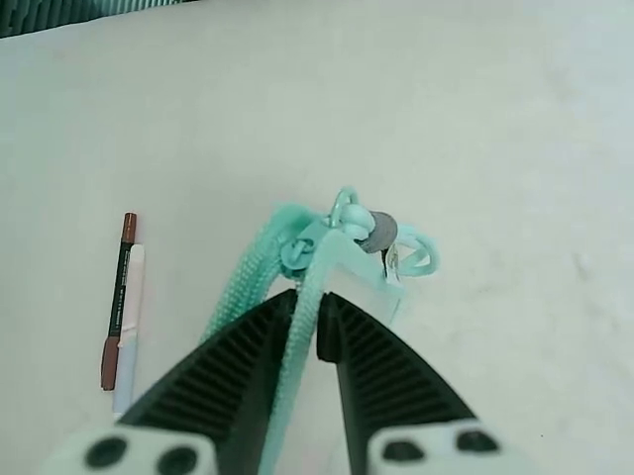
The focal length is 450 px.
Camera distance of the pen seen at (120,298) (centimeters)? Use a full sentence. From the lens, the pen seen at (120,298) is about 33.7 centimeters away.
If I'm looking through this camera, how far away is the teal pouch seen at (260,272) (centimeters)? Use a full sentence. The camera sees the teal pouch seen at (260,272) at a depth of 14.4 centimeters.
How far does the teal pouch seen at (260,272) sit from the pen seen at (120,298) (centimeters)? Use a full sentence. The distance separating the pen seen at (120,298) and the teal pouch seen at (260,272) is roughly 23.7 centimeters.
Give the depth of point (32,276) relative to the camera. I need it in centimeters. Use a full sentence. Point (32,276) is at a depth of 36.0 centimeters.
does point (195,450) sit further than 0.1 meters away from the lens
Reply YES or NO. NO.
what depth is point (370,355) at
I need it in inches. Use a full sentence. Seen from the camera, point (370,355) lies at a depth of 4.2 inches.
